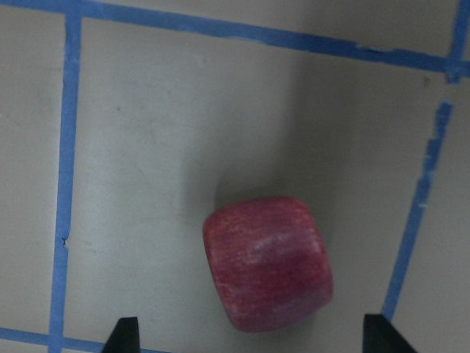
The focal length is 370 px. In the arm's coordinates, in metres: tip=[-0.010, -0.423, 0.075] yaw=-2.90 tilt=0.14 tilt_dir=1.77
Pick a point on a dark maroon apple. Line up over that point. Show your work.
Dark maroon apple: at (268, 259)
Where the gripper would land: (243, 279)
Gap right in the picture: about 0.013 m
Gap up in the picture: about 0.011 m
Picture right, in the arm's axes = (cos(yaw), sin(yaw)) = (cos(-2.90), sin(-2.90)) = (-0.971, -0.239)
Picture up, in the arm's axes = (-sin(yaw), cos(yaw)) = (0.239, -0.971)
Move = gap right * picture right + gap up * picture up = 0.013 * (-0.971, -0.239) + 0.011 * (0.239, -0.971) = (-0.010, -0.014) m
Goal = tip + move = (-0.010, -0.423) + (-0.010, -0.014) = (-0.020, -0.437) m
Length of the move = sqrt((-0.010)^2 + (-0.014)^2) = 0.017 m
Lined up before the move (within 0.02 m)? 0.017 < 0.02, so yes
